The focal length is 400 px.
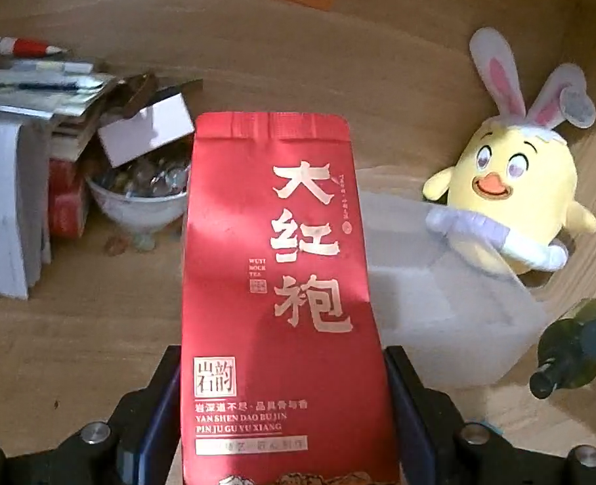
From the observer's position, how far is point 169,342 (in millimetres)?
256

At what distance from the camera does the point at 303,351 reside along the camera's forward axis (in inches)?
3.92

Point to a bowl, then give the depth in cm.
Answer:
(139, 196), 29.3 cm

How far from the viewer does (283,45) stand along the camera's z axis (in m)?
0.351

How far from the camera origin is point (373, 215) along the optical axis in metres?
0.353

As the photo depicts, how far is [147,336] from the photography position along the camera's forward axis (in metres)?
0.255

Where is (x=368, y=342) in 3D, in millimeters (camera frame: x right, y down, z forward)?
(19, 26, 104)

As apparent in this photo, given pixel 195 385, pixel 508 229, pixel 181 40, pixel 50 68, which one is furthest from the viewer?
pixel 508 229

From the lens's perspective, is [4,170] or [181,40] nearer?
[4,170]

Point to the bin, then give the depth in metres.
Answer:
[444, 307], 0.367 metres

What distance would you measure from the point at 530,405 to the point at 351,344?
0.283m

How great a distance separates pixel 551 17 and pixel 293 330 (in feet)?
1.745

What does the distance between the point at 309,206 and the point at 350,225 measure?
14 mm

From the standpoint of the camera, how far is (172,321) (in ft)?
0.888

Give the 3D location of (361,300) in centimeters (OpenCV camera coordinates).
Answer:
(1.8, 1.6, 11.0)

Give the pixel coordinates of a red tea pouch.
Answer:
(279, 302)

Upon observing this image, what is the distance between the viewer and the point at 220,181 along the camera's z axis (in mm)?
122

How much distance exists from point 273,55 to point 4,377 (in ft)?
1.135

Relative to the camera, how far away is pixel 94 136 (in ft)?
0.957

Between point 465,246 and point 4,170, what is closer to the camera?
point 4,170
